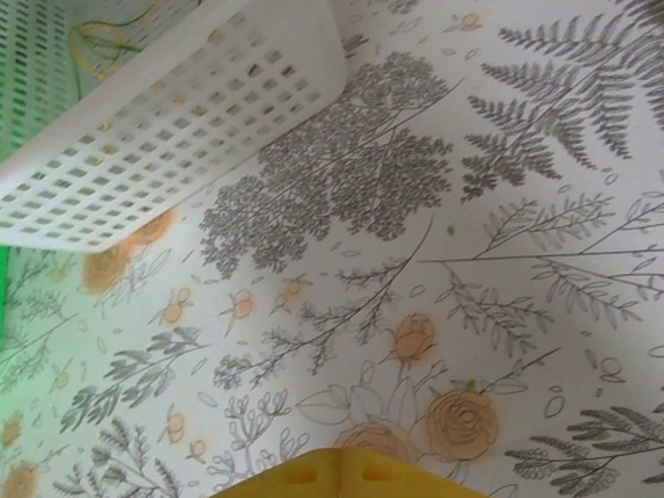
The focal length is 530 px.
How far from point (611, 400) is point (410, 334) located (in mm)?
77

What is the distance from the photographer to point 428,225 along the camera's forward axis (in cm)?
23.5

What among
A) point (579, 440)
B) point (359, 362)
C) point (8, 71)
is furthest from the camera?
point (8, 71)

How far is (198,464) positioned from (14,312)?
0.670 feet

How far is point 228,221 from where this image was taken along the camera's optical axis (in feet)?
0.967

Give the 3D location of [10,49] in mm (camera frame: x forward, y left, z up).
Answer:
(383, 231, 143)

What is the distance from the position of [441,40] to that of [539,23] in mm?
47

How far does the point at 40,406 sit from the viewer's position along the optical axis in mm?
313

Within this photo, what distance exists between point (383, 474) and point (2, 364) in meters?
0.354

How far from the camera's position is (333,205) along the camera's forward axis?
26.4 cm

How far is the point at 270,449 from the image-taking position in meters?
0.229

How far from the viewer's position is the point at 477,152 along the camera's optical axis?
237 millimetres

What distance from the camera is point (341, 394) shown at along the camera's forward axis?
224 mm

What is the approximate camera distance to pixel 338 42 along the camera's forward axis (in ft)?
0.832

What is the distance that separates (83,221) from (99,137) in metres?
0.074

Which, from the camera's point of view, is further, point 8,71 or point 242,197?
point 8,71

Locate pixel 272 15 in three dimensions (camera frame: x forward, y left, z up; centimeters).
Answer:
(20.8, 2.3, 9.0)

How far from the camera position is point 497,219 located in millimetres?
220

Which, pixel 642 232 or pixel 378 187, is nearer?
pixel 642 232

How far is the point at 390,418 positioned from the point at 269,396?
0.060m

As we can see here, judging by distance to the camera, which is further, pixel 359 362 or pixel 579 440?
pixel 359 362

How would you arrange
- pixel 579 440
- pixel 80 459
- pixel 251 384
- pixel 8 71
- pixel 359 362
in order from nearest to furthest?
1. pixel 579 440
2. pixel 359 362
3. pixel 251 384
4. pixel 80 459
5. pixel 8 71

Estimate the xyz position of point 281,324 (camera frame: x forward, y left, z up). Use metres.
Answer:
(0.252, 0.024, -0.036)
